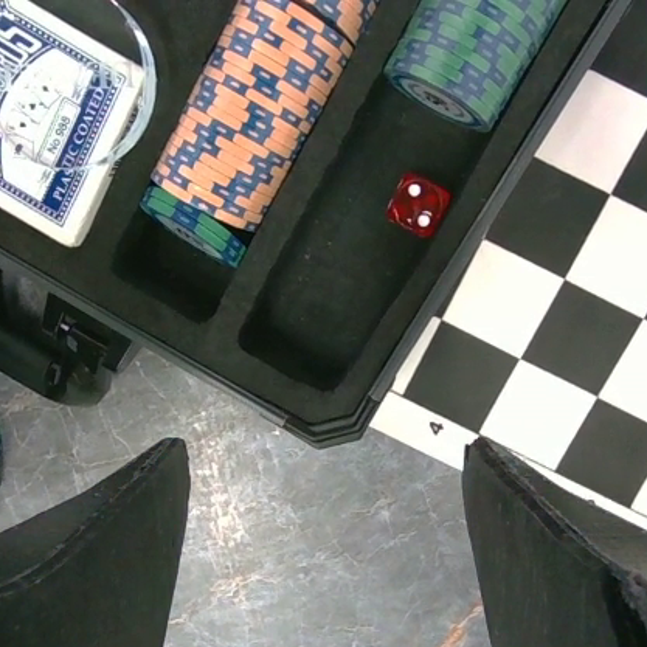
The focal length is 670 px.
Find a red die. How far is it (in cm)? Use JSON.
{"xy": [419, 202], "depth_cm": 23.2}
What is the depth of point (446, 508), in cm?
30.3
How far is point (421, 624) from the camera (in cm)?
31.6
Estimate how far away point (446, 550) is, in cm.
30.7
